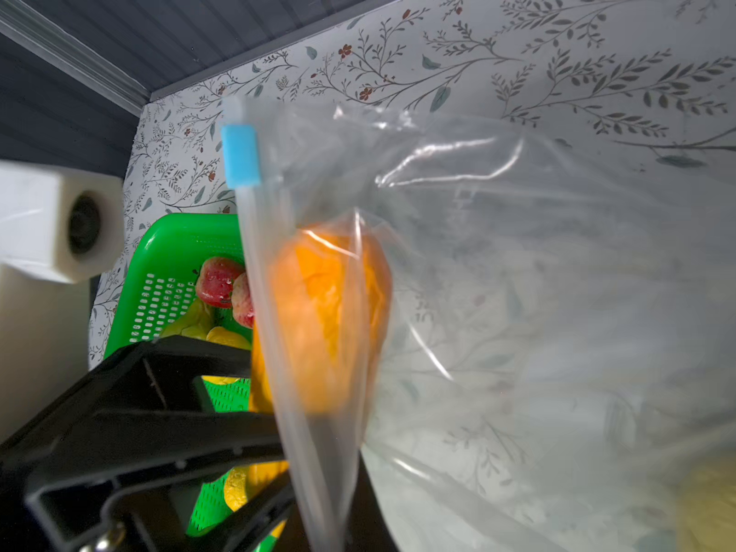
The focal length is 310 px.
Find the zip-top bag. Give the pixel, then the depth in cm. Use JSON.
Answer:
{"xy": [580, 286], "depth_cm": 24.5}

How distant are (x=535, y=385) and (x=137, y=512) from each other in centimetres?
24.8

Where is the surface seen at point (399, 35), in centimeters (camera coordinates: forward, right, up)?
(35.3, 3.4, 25.7)

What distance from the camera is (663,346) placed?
0.222 metres

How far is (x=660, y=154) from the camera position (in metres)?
0.240

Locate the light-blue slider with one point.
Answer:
(240,155)

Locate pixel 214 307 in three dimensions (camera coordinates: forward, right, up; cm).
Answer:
(38.7, -20.1, -3.8)

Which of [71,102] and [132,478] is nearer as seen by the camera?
[132,478]

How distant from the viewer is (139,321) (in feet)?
1.108

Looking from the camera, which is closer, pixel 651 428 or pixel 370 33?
pixel 651 428

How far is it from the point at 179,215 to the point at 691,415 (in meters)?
0.435

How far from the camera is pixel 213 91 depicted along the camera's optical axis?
19.47 inches

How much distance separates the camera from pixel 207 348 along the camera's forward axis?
0.441 ft

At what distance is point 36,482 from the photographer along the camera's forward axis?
0.066 meters

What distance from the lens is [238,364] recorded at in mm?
133

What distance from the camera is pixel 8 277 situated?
0.075m

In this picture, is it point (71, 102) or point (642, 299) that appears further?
point (71, 102)

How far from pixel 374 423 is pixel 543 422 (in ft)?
0.436

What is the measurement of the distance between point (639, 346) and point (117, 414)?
11.40 inches
